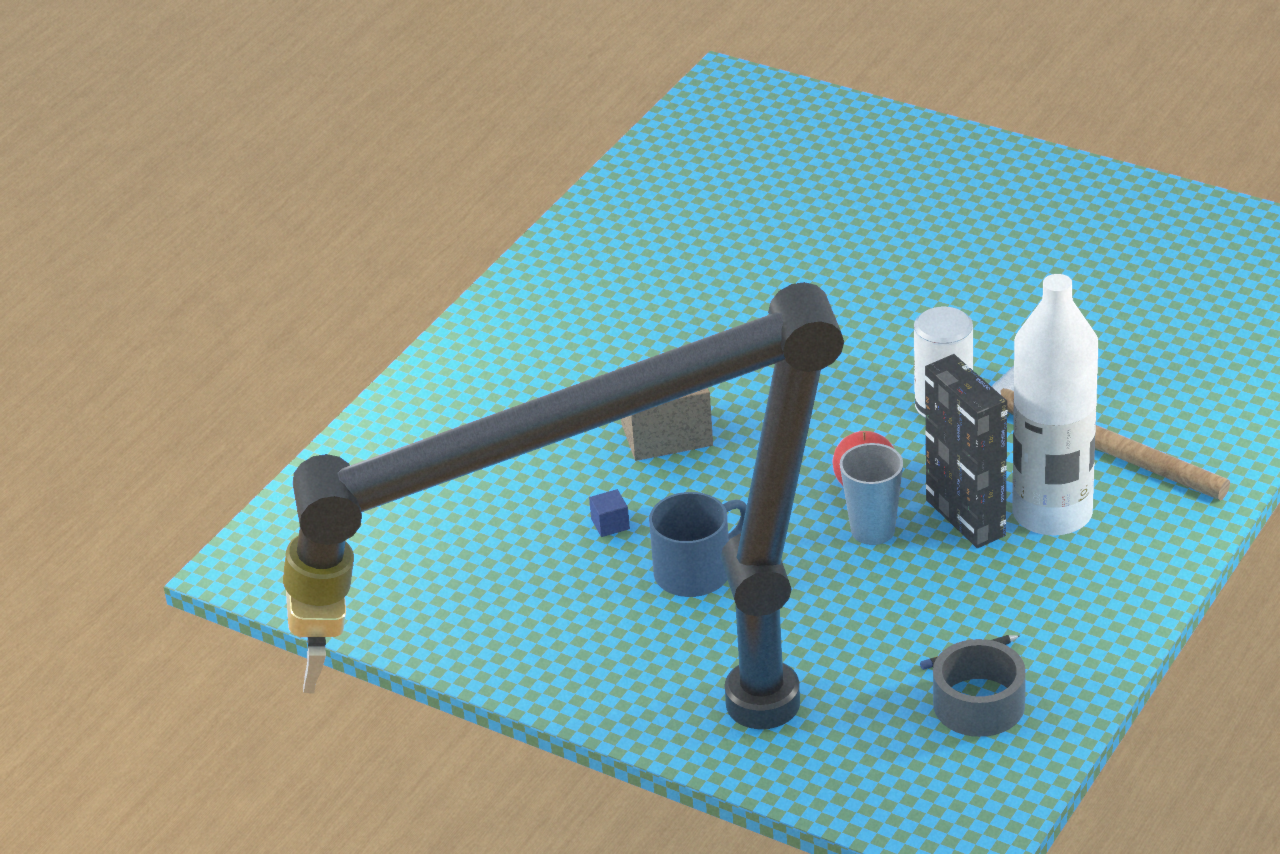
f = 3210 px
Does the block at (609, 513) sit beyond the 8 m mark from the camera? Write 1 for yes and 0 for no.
0

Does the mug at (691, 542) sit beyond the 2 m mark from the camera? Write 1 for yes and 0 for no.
1

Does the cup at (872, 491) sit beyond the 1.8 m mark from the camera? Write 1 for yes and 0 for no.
1

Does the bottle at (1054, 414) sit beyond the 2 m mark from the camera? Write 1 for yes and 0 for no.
1

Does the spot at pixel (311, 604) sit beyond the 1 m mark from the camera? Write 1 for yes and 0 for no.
1

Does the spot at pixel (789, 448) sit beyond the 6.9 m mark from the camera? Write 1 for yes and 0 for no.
0

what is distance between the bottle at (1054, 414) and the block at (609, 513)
~0.50 m

